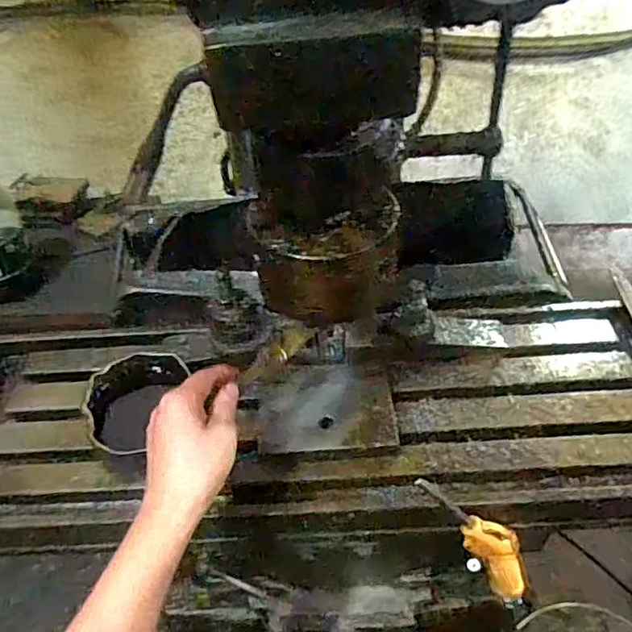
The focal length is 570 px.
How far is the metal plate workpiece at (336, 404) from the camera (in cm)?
55.0
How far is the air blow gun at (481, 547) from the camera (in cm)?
50.9
